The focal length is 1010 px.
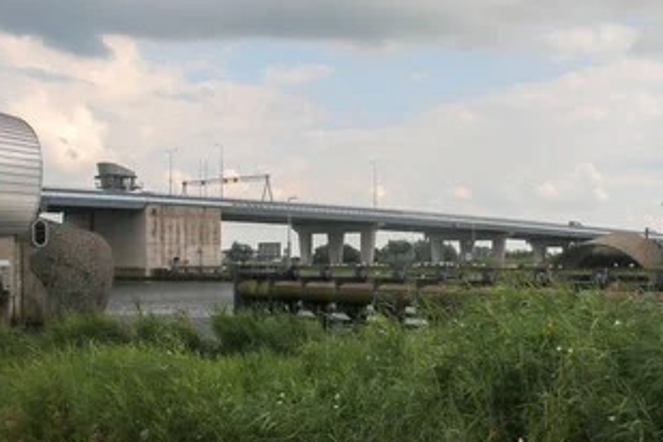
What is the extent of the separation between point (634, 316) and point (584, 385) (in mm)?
1477

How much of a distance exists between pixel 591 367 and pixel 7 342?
40.0ft

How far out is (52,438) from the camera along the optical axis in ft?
33.7

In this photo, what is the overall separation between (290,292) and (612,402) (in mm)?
42051

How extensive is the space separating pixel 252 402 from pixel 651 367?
4.10 m

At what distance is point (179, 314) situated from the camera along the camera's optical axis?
19848 millimetres

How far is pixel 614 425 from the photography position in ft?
21.0

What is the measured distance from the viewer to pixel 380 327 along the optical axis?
1222 centimetres

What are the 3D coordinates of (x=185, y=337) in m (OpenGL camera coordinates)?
(-2.56, -2.07, -18.05)

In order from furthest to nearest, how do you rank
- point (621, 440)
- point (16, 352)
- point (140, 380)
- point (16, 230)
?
point (16, 230)
point (16, 352)
point (140, 380)
point (621, 440)

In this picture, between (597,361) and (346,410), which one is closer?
(597,361)

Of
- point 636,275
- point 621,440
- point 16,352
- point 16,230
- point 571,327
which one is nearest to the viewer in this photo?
point 621,440

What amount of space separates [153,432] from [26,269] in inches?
2057

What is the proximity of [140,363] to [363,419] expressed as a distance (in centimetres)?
380

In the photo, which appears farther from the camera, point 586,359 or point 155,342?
point 155,342

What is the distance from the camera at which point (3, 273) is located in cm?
5750

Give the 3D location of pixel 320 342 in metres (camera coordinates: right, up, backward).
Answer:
(-0.14, -1.71, -14.26)

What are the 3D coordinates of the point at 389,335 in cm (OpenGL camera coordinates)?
(67, -133, -1163)

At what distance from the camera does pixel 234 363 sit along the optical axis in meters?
12.1

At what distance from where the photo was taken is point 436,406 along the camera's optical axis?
8.25 meters

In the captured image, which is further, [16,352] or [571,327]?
[16,352]

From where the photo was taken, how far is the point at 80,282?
57.0m

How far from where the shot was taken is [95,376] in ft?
36.8
